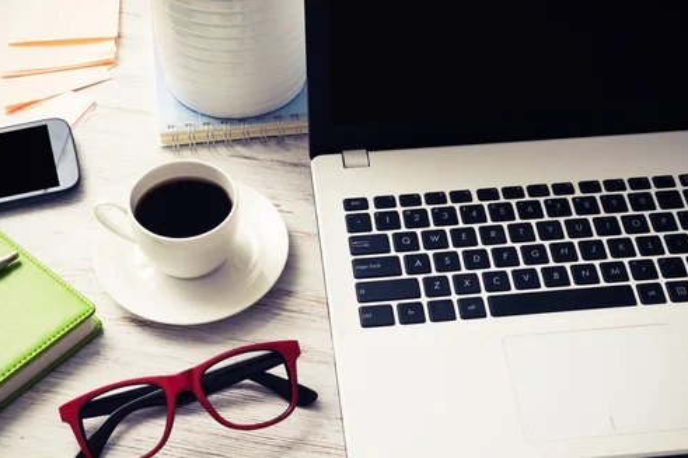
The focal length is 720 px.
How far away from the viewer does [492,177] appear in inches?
24.9

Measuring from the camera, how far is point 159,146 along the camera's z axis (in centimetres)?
72

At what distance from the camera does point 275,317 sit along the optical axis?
0.60 meters

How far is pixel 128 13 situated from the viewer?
33.2 inches

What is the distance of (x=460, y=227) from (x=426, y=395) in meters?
0.15

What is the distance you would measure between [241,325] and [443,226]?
19 centimetres

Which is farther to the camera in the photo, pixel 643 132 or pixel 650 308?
pixel 643 132

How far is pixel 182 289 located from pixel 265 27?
0.25 m

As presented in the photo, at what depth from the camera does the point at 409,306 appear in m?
0.55

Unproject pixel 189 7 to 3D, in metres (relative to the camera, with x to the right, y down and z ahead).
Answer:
(-0.13, -0.19, 0.62)

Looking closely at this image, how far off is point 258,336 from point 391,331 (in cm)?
12

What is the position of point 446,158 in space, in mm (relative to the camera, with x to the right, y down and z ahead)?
(91, -62, 642)

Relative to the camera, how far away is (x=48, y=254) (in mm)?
632

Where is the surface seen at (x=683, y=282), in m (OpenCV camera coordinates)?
(0.27, 0.04, 0.58)

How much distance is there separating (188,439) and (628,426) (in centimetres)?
32

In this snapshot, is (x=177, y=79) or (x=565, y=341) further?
(x=177, y=79)

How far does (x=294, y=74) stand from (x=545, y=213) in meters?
0.28

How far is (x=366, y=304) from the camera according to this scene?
55 cm

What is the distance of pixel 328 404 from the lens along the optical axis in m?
0.56

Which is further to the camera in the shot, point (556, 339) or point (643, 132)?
point (643, 132)

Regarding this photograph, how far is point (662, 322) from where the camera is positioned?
56 cm
